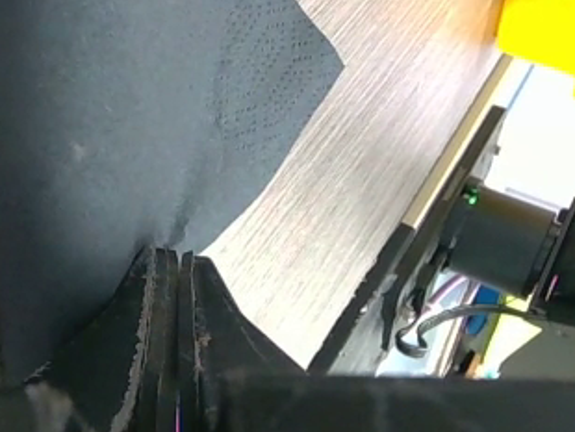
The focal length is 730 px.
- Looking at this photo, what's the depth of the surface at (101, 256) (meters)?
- I'd say 0.126 meters.
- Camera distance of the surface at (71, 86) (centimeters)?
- Around 10.3 centimeters.
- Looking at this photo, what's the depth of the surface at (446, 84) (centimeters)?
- Close to 37.6 centimeters.
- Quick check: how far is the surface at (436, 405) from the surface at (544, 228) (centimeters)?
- Around 46.7 centimeters.
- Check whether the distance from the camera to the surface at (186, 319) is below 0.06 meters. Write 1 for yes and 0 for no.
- 0
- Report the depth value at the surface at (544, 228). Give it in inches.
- I'd say 18.8 inches.
